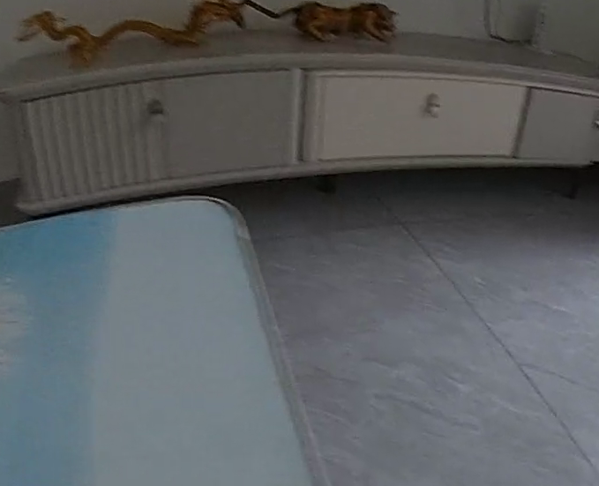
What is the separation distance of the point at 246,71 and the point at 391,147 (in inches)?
16.19

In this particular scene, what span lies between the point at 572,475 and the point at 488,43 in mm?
1246

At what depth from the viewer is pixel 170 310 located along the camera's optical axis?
0.945 ft

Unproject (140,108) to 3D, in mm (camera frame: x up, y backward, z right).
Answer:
(287, -1064, -323)

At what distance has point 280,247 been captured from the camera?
3.953ft

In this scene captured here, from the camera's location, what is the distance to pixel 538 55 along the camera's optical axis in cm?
148.4

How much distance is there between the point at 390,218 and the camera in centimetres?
134.9

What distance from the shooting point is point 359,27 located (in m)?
1.266

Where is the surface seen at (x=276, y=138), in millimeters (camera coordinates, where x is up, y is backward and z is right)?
(237, -1203, -52)

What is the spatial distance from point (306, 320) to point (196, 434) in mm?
786

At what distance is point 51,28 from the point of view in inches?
41.14

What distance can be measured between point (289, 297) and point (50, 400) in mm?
832

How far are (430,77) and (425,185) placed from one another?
0.385m

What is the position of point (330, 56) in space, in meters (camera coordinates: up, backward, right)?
(0.413, -1.138, 0.062)

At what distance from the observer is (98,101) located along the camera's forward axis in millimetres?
1026

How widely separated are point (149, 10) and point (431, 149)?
779mm

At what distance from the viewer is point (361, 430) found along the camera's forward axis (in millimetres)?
783

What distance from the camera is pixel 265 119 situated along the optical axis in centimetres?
117.0

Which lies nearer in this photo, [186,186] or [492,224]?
[186,186]

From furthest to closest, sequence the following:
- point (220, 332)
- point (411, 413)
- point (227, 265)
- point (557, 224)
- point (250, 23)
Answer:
1. point (557, 224)
2. point (250, 23)
3. point (411, 413)
4. point (227, 265)
5. point (220, 332)

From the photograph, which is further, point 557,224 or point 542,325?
point 557,224

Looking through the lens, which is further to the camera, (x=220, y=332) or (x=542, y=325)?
(x=542, y=325)

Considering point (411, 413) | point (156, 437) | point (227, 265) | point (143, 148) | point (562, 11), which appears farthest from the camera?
point (562, 11)
